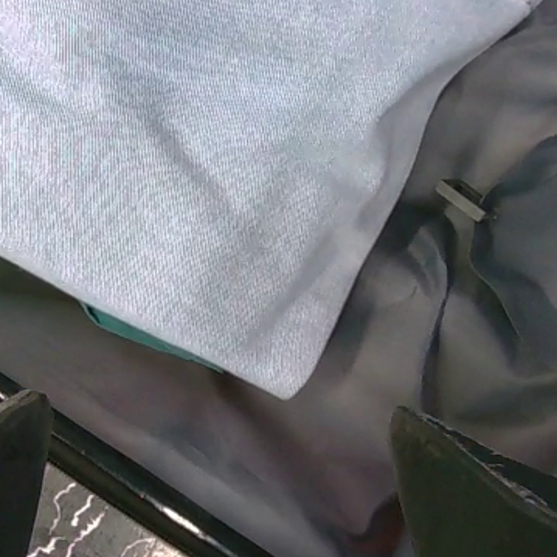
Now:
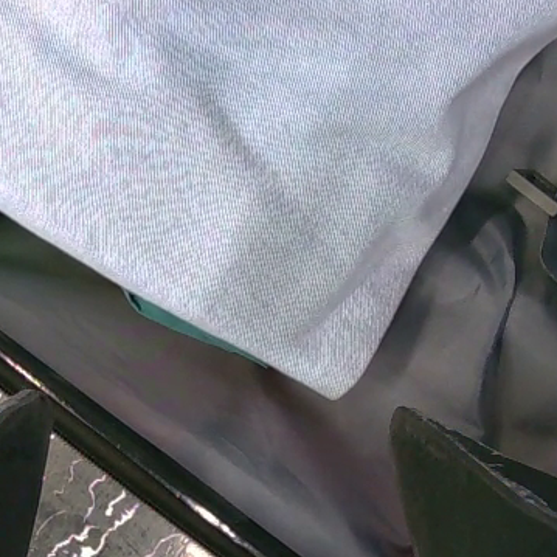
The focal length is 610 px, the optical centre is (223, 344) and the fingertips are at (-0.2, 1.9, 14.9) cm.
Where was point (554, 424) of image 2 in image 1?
[491, 412]
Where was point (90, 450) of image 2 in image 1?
[58, 459]
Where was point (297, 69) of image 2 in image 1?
[237, 91]
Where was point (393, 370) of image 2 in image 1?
[340, 369]
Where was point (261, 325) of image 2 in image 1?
[214, 331]
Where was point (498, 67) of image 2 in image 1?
[420, 88]
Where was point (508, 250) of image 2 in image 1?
[440, 254]
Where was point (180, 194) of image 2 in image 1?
[132, 210]
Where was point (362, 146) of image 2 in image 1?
[300, 161]
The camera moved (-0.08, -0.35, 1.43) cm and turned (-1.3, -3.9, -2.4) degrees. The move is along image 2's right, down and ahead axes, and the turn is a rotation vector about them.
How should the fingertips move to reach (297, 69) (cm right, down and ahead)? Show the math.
Match in image 1: (237, 91)
Lens distortion: small
With the camera's turn undone = (237, 91) rotated by (1.3, 3.9, 2.4) degrees = (290, 75)
Disparity in x = 290 - 297 = -7 px, too small to triangulate
Depth by eye ~ 22.0 cm
Right of the camera = (x - centre x) * depth / focal length = (297 - 223) * 22.0 / 610 = 2.7 cm
Down from the camera = (y - centre y) * depth / focal length = (69 - 344) * 22.0 / 610 = -9.9 cm
Offset = (right, down, depth) - fingertips = (2.7, -9.9, 22.0) - (-0.2, 1.9, 14.9) = (2.9, -11.8, 7.1) cm
Between the fingers? no
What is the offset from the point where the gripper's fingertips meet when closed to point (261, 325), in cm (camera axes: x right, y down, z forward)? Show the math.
Match in image 1: (214, 331)
Lens distortion: small
With the camera's turn undone = (214, 331) rotated by (1.3, 3.9, 2.4) degrees = (256, 318)
Disparity in y = 318 - 325 = -7 px, too small to triangulate
Depth by eye ~ 25.2 cm
Right of the camera = (x - centre x) * depth / focal length = (261 - 223) * 25.2 / 610 = 1.6 cm
Down from the camera = (y - centre y) * depth / focal length = (325 - 344) * 25.2 / 610 = -0.8 cm
Offset = (right, down, depth) - fingertips = (1.6, -0.8, 25.2) - (-0.2, 1.9, 14.9) = (1.8, -2.7, 10.3) cm
Between the fingers? no
